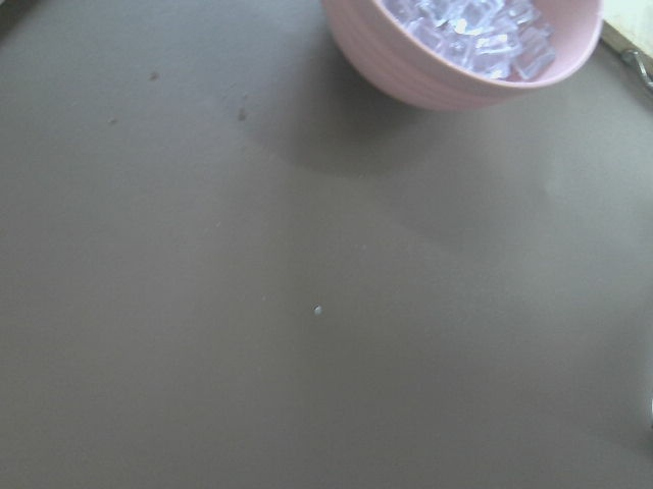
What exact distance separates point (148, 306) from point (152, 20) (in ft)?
0.580

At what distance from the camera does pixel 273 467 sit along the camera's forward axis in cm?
28.7

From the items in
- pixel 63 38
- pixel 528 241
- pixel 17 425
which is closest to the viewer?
pixel 17 425

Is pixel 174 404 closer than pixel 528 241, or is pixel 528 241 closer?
pixel 174 404

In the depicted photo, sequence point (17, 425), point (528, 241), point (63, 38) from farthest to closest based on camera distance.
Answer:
1. point (528, 241)
2. point (63, 38)
3. point (17, 425)

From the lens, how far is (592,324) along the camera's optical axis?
38.5 cm

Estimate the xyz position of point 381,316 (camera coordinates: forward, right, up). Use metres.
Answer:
(0.324, 0.037, -0.047)

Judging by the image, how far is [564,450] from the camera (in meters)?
0.361

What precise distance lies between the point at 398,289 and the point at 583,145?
0.217 metres

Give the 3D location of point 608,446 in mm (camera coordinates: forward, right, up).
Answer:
(376, 224, -159)

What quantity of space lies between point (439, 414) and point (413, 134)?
0.200 m

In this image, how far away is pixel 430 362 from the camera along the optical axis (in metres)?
0.332

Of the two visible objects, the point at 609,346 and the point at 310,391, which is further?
the point at 609,346

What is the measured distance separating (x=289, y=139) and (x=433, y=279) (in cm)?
14.1

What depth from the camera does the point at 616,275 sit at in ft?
1.312

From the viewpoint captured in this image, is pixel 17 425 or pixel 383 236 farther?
pixel 383 236

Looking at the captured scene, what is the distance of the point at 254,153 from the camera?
1.009 feet

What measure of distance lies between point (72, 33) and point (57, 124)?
0.188 ft

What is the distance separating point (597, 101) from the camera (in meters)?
0.416

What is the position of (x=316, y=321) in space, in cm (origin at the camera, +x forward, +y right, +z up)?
(30.8, -0.7, -4.8)

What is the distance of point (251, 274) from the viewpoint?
0.976 ft

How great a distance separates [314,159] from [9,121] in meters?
0.179

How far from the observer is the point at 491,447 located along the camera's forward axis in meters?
0.340
